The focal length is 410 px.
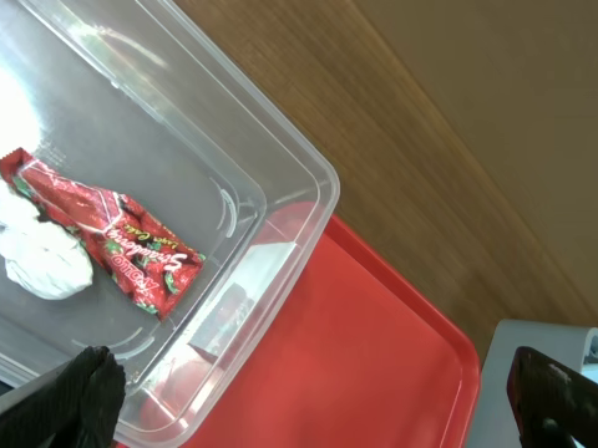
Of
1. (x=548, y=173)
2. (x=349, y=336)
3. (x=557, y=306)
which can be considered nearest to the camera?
(x=349, y=336)

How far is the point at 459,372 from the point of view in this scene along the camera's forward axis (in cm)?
43.0

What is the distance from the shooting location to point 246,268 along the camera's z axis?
28.9 cm

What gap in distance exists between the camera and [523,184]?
20.43 inches

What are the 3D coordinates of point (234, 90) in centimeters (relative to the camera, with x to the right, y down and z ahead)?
(-3.8, -8.1, 24.5)

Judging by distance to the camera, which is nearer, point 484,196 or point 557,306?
point 484,196

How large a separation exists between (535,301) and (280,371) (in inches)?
15.59

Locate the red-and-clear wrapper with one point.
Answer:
(104,233)

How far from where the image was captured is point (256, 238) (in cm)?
31.8

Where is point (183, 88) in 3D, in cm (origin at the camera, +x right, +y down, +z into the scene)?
(-7.9, -9.3, 28.1)

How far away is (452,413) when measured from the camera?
16.36 inches

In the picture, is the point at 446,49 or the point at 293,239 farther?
the point at 446,49

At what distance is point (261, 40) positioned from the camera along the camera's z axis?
0.379 meters

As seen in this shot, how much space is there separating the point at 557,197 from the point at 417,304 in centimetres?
26.5

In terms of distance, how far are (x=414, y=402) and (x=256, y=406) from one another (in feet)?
0.561

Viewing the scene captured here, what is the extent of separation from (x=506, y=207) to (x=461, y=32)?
0.243m

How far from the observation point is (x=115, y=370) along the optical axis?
95 mm

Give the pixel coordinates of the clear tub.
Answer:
[278,148]

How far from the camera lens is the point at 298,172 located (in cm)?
27.4
